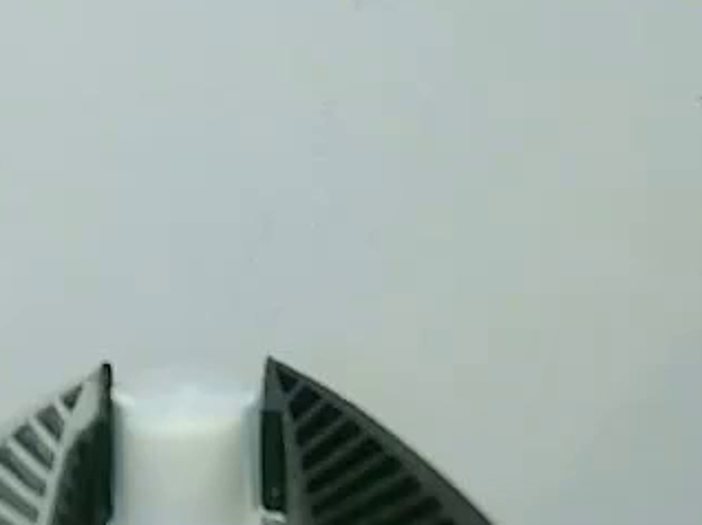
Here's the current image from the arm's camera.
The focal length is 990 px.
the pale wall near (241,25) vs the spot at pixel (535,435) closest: The pale wall near (241,25).
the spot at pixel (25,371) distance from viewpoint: 51.3 cm.
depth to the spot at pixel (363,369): 51.4 cm.
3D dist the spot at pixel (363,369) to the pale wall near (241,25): 18.5 cm.
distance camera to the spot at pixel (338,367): 51.4 cm.
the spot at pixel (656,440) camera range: 53.0 cm.
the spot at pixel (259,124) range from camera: 46.2 cm.
